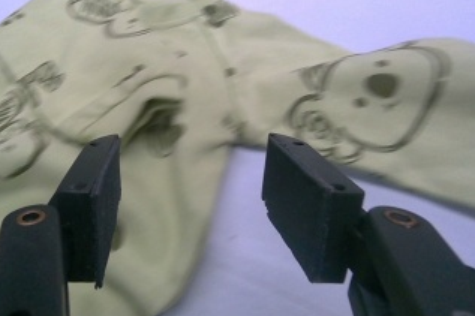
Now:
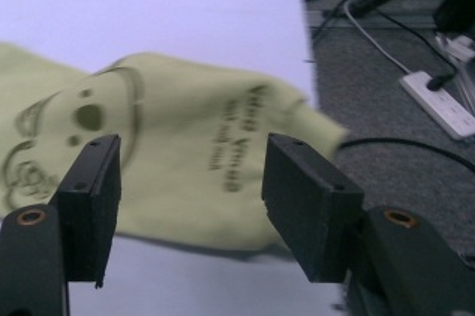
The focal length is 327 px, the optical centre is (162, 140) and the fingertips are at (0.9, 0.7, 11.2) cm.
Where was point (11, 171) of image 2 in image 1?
[296, 116]
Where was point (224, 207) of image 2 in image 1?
out of view
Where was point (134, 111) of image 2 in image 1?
[434, 87]
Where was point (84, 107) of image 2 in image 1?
[379, 74]
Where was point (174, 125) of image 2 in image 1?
[473, 108]
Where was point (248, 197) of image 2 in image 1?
out of view
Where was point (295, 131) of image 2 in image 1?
out of view
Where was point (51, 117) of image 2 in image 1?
[341, 78]
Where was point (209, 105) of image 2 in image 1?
out of view
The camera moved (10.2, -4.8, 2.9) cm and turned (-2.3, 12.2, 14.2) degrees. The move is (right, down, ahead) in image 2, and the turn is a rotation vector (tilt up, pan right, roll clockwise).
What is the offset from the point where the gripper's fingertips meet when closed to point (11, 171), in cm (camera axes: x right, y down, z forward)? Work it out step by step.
In image 1: (296, 116)
Lens distortion: small
Corrected for the turn = (296, 116) rotated by (2.3, -12.2, -14.2) degrees = (210, 82)
Parallax in x = 210 - 11 = 199 px
Pixels from centre = 210 - 162 = 48 px
Depth = (focal length · move right - pixels from centre · move ahead) / parallax = (327 · 10.2 - 48 · 2.9) / 199 = (3335.4 - 139.2) / 199 = 3196.2 / 199 = 16.1 cm
Right of the camera = (x - centre x) · depth / focal length = (11 - 162) · 16.1 / 327 = -7.4 cm
Down from the camera = (y - centre y) · depth / focal length = (171 - 140) · 16.1 / 327 = 1.5 cm
From the fingertips = (right, down, depth) - fingertips = (-7.4, 1.5, 16.1) - (0.9, 0.7, 11.2) = (-8.3, 0.8, 4.9) cm
Between the fingers? no
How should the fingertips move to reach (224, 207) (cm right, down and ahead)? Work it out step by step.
In image 1: out of view, so can't triangulate
Depth by eye ≈ 14.4 cm
Right of the camera = (x - centre x) · depth / focal length = (224 - 162) · 14.4 / 327 = 2.7 cm
Down from the camera = (y - centre y) · depth / focal length = (207 - 140) · 14.4 / 327 = 3.0 cm
From the fingertips = (right, down, depth) - fingertips = (2.7, 3.0, 14.4) - (0.9, 0.7, 11.2) = (1.8, 2.3, 3.2) cm
Between the fingers? no
